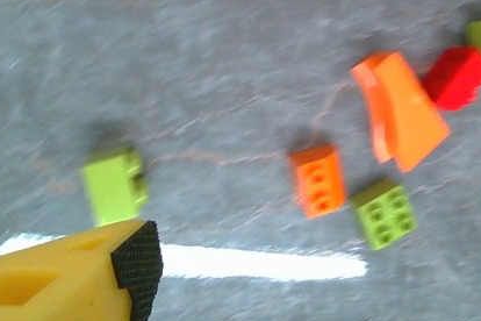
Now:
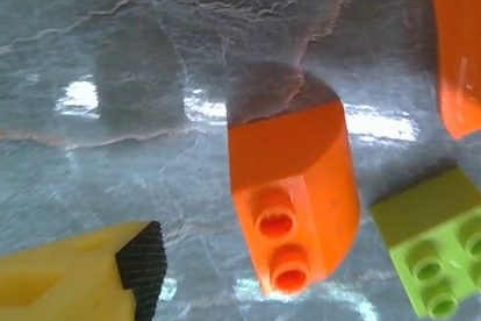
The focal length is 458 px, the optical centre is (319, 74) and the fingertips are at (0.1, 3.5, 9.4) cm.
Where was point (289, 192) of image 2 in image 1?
[322, 165]
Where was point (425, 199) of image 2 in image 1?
[374, 189]
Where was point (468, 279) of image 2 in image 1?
[396, 223]
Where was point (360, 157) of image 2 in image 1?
[344, 170]
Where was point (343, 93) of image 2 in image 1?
[335, 139]
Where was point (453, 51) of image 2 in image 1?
[376, 120]
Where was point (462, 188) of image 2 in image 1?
[390, 183]
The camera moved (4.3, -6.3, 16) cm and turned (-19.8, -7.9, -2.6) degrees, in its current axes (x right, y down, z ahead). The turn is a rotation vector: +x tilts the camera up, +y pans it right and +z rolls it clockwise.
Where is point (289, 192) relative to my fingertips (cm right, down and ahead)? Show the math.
Match in image 1: (322, 165)
Lens distortion: small
With the camera's turn undone = (322, 165) rotated by (19.8, 7.9, 2.6) degrees = (385, 6)
Parallax in y = 6 - 192 = -186 px
Pixels from centre = 6 - 74 = -68 px
Depth = (focal length × move down - pixels from centre × move ahead) / parallax = (458 × (-6.3) - (-68) × 16) / (-186) = (-2885.4 - (-1088)) / (-186) = -1797.4 / (-186) = 9.7 cm
Right of the camera = (x - centre x) × depth / focal length = (289 - 319) × 9.7 / 458 = -0.6 cm
Down from the camera = (y - centre y) × depth / focal length = (192 - 74) × 9.7 / 458 = 2.5 cm
From the fingertips = (right, down, depth) - fingertips = (-0.6, 2.5, 9.7) - (0.1, 3.5, 9.4) = (-0.7, -1.0, 0.3) cm
Between the fingers? maybe
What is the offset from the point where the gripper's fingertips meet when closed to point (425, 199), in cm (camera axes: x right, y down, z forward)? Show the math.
Match in image 1: (374, 189)
Lens distortion: small
With the camera's turn undone = (374, 189) rotated by (19.8, 7.9, 2.6) degrees = (436, 33)
Parallax in y = 33 - 199 = -166 px
Pixels from centre = 33 - 74 = -41 px
Depth = (focal length × move down - pixels from centre × move ahead) / parallax = (458 × (-6.3) - (-41) × 16) / (-166) = (-2885.4 - (-656)) / (-166) = -2229.4 / (-166) = 13.4 cm
Right of the camera = (x - centre x) × depth / focal length = (425 - 319) × 13.4 / 458 = 3.1 cm
Down from the camera = (y - centre y) × depth / focal length = (199 - 74) × 13.4 / 458 = 3.7 cm
From the fingertips = (right, down, depth) - fingertips = (3.1, 3.7, 13.4) - (0.1, 3.5, 9.4) = (3.0, 0.2, 4.0) cm
Between the fingers? no
